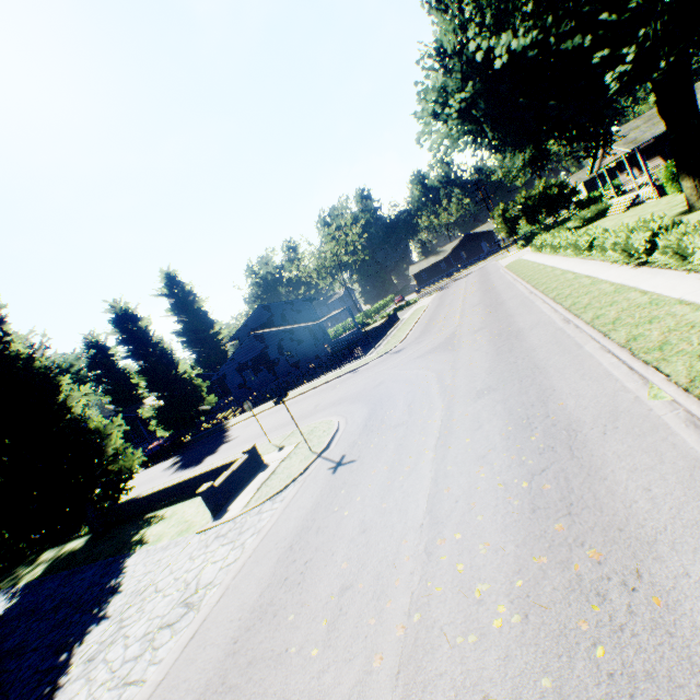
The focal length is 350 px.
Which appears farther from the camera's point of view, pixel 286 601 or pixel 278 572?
pixel 278 572

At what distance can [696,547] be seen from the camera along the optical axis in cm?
364

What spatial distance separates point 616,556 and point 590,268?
673 inches

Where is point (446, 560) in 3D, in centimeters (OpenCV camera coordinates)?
(140, 305, 508)

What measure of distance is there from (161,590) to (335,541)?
16.8 ft

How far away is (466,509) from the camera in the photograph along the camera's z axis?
5.87 m

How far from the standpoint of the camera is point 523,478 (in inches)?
231

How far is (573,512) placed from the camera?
477 cm

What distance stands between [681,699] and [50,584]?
19.2 meters

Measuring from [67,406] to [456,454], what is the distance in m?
19.7

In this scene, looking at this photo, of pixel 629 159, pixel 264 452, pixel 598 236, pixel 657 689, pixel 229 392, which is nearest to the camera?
pixel 657 689

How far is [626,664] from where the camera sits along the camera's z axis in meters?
3.06

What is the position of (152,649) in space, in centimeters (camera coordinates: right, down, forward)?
(-369, 559, 654)

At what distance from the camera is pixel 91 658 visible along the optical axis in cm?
732

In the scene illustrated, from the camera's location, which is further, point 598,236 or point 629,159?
point 629,159

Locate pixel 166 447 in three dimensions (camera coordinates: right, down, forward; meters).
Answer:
(-16.45, 8.79, 31.42)

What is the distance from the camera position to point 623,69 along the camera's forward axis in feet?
41.7

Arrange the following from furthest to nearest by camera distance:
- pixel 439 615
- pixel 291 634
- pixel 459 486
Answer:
pixel 459 486 → pixel 291 634 → pixel 439 615

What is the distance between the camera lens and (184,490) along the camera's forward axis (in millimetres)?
15805

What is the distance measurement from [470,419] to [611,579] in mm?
5130

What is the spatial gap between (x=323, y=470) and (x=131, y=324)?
108 feet

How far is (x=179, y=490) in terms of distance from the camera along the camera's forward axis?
15898mm

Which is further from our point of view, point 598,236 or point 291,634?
point 598,236
